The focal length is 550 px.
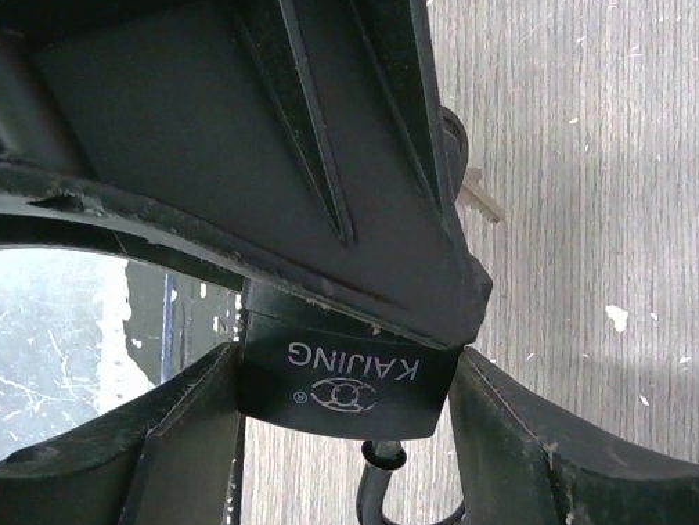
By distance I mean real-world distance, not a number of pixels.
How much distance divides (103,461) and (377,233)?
0.057 m

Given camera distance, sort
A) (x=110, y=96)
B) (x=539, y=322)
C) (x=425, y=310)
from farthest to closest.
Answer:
(x=539, y=322) → (x=425, y=310) → (x=110, y=96)

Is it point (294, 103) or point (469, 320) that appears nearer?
point (294, 103)

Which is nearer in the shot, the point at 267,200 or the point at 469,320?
the point at 267,200

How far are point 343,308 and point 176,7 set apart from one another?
0.176 ft

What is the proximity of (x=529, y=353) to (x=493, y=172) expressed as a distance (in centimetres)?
8.1

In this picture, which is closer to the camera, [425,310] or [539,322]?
[425,310]

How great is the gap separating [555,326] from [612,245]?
3.9 centimetres

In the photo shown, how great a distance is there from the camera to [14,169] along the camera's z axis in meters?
0.062

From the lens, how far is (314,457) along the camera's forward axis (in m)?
0.279

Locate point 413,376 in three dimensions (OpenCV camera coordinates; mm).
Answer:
(15, 27, 128)

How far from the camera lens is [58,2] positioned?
64 mm

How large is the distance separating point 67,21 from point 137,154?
0.018 metres

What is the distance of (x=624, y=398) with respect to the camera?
206 mm

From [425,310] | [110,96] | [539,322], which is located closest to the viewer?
[110,96]

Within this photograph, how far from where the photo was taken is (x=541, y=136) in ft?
0.769

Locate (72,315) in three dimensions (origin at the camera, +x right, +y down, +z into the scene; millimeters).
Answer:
(-206, 39, 402)

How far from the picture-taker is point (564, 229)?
0.225m

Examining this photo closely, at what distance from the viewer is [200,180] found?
0.269 feet

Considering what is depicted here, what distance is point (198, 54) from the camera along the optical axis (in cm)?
8.1

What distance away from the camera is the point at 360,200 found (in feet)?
0.322

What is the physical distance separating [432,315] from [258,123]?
0.048m

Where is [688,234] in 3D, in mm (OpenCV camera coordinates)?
(127, -10, 201)
